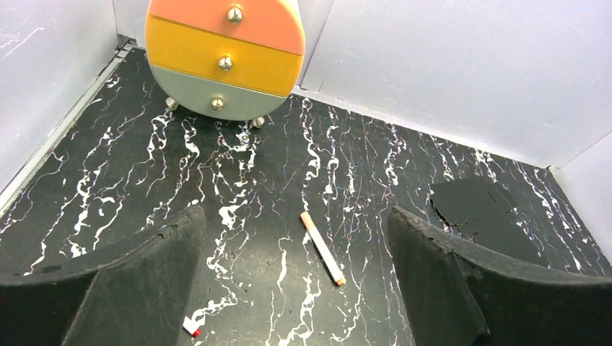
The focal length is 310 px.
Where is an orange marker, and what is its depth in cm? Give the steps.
Pixel: (322, 249)
Opposite edges: (302, 212), (342, 284)
Size in pixels = sqrt((342 - 302)^2 + (284 - 212)^2) = 82 px
Actual size: about 12.3 cm
Depth = focal length * actual size / size in pixels = 310 * 12.3 / 82 = 46.5 cm
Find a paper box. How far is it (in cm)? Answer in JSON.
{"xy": [479, 213], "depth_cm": 65.4}
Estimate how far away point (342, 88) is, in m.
0.726
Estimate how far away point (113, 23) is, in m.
0.623
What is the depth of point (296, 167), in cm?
56.8
